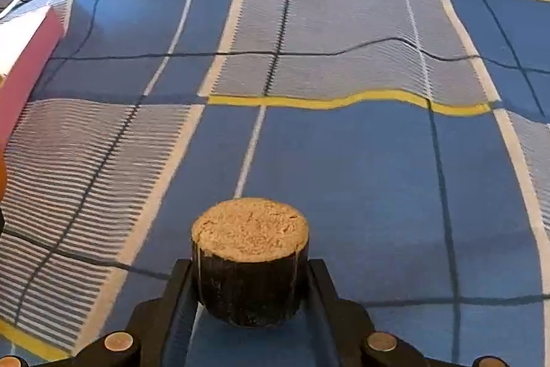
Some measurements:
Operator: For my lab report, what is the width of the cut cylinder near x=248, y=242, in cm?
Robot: 3.2 centimetres
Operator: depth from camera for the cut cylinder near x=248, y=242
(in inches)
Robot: 4.0 inches
